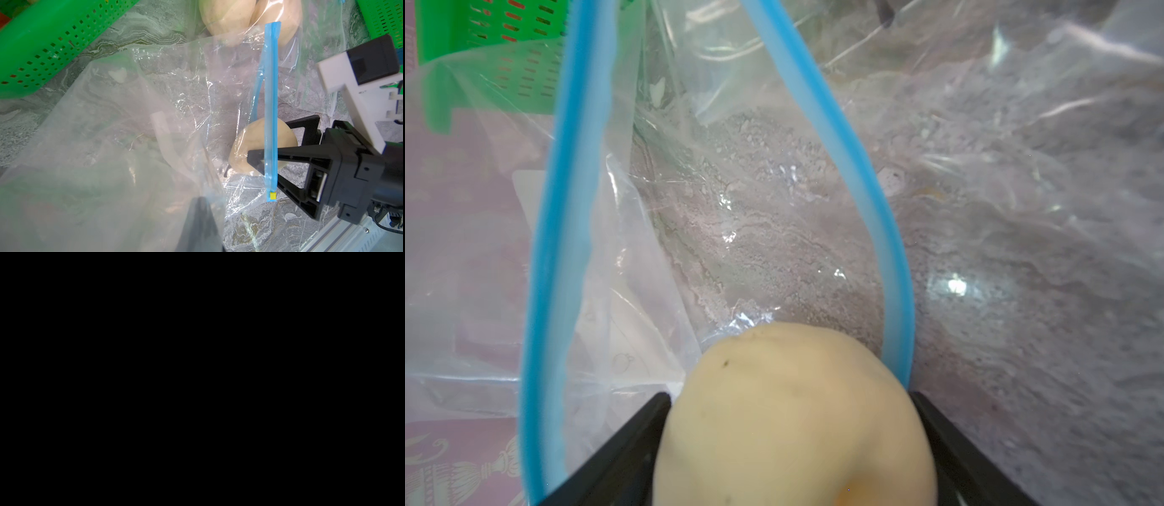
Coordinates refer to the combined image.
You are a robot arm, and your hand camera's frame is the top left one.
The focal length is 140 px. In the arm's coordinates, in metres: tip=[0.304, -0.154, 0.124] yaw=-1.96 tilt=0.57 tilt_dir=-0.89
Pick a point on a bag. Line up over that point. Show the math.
Bag: at (174, 98)
Going straight down, the gripper lands at: (176, 163)
Error right in the picture ≈ -0.003 m
Error up in the picture ≈ 0.087 m
Picture right, in the arm's axes = (cos(yaw), sin(yaw)) = (cos(-1.96), sin(-1.96)) = (-0.379, -0.925)
Picture up, in the arm's axes = (-sin(yaw), cos(yaw)) = (0.925, -0.379)
Move = error right * picture right + error up * picture up = -0.003 * (-0.379, -0.925) + 0.087 * (0.925, -0.379) = (0.082, -0.030) m
New position = tip + move = (0.304, -0.154) + (0.082, -0.030) = (0.386, -0.184) m
Length of the move = sqrt(0.082^2 + (-0.030)^2) = 0.087 m
Lined up already (within 0.02 m)? 0.087 >= 0.02, so no
